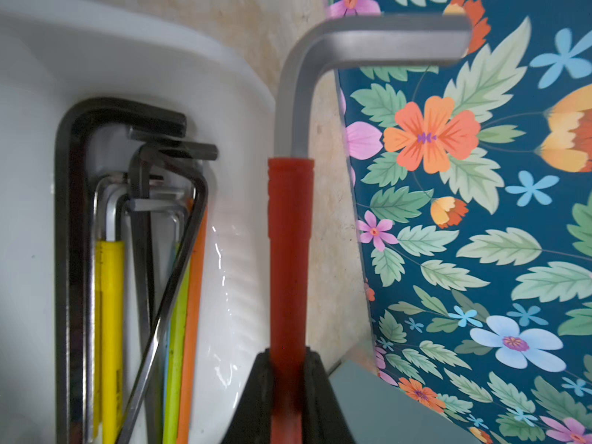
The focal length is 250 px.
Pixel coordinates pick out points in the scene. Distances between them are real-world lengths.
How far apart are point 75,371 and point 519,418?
54.7 centimetres

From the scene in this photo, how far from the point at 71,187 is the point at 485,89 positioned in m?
0.28

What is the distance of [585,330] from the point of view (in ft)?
0.85

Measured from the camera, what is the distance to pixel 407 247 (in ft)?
1.09

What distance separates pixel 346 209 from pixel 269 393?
0.24m

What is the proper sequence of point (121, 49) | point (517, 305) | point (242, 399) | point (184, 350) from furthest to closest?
point (517, 305) → point (184, 350) → point (121, 49) → point (242, 399)

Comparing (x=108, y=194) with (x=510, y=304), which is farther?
(x=510, y=304)

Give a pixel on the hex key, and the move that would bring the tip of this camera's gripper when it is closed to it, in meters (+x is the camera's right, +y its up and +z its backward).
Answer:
[290, 250], offset (0.000, 0.043, 0.025)

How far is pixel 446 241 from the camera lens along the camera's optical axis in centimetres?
29.8

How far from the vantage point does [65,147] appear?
9.5 centimetres

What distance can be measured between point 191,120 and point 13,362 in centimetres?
12.7

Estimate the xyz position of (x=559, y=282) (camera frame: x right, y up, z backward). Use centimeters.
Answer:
(26.2, -5.7, -24.9)

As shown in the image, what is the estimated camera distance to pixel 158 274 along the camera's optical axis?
13.6 cm

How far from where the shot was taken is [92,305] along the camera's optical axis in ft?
0.37

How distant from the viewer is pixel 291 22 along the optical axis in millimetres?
188

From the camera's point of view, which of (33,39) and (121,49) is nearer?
(33,39)

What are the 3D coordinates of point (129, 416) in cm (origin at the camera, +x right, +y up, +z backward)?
(-8.9, -9.7, -13.0)

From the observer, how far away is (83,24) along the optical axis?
0.10 metres
